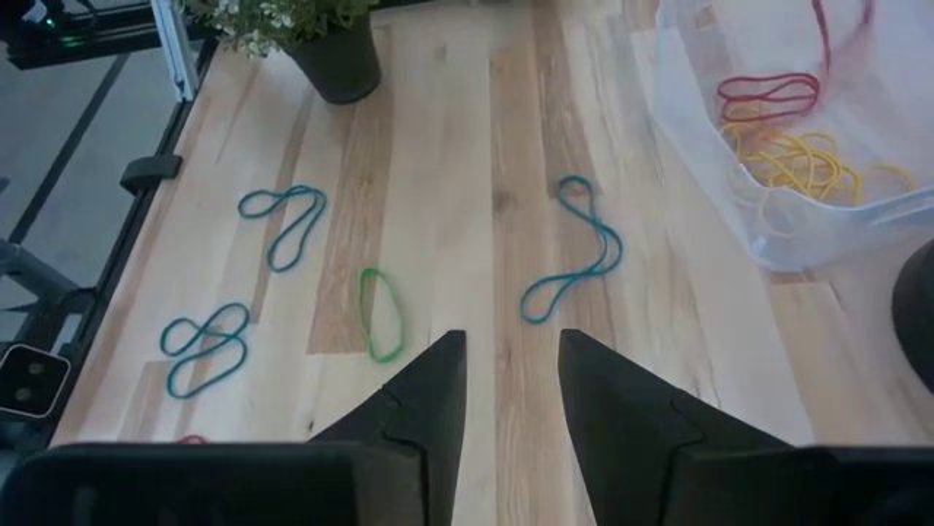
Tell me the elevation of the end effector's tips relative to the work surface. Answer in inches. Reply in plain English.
I'd estimate 7.6 inches.

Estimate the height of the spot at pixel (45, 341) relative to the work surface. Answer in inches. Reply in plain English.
It's 1.1 inches up.

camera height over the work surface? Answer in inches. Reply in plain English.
It's 11.7 inches up.

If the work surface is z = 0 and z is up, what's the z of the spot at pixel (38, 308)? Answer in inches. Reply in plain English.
Its height is 1.3 inches.

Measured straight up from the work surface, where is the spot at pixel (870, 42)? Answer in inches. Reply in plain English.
Its height is 0.0 inches.

